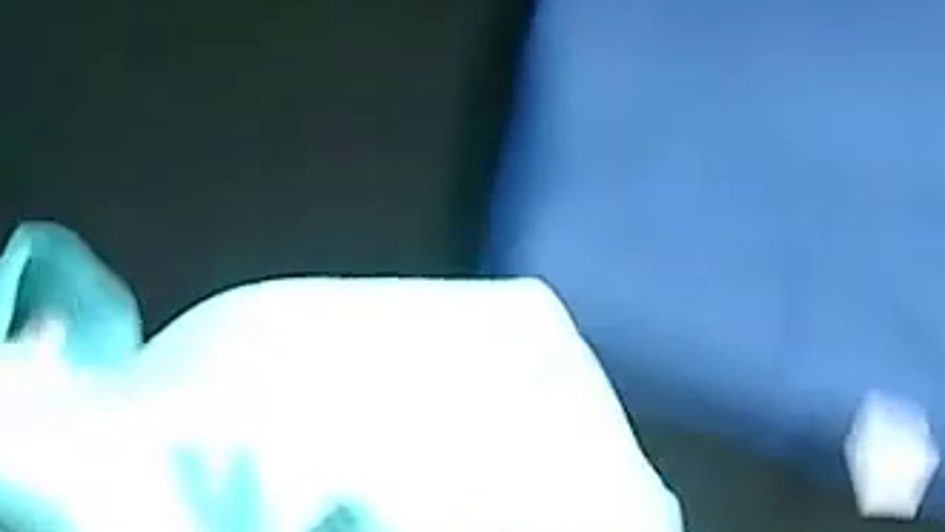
Operator: Width of the white tag near (894, 459) please. I need it in m.
Robot: 0.021 m
Operator: The white tag near (894, 459) — depth? I need it in m.
Robot: 0.303 m
